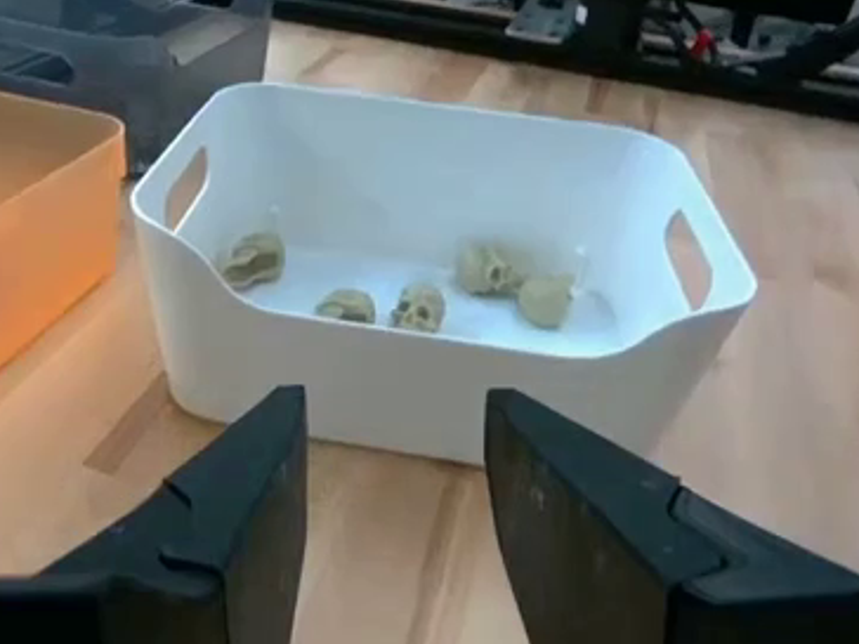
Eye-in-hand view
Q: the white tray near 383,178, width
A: roughly 178 mm
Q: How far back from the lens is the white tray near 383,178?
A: Maybe 350 mm.
